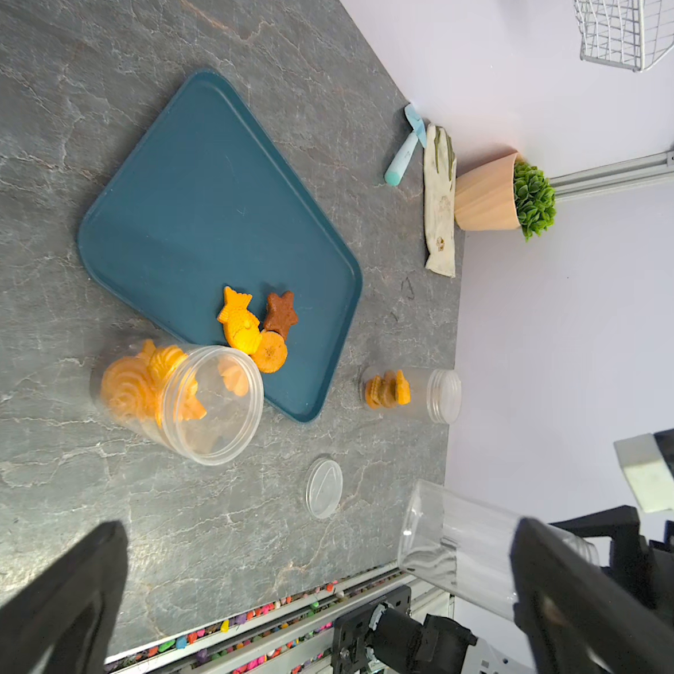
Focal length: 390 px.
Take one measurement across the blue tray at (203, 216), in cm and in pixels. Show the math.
True size ≈ 30.7 cm
Edge pixels: (128, 156), (351, 322)
Size in pixels = √((351 − 128)² + (322 − 156)²) = 278 px
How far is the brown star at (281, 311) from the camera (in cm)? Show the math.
True size ≈ 4.0 cm
Edge pixels: (278, 333), (285, 293)
Size in pixels = √((285 − 278)² + (333 − 293)²) = 41 px
Depth = focal length × true size / size in pixels = 390 × 4.0 / 41 = 38.0 cm
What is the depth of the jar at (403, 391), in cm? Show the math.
True size ≈ 12.7 cm
Edge pixels: (362, 387), (460, 398)
Size in pixels = √((460 − 362)² + (398 − 387)²) = 99 px
Depth = focal length × true size / size in pixels = 390 × 12.7 / 99 = 50.0 cm
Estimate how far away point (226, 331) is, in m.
0.359
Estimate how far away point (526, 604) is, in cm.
8.8
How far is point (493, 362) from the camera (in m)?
0.817
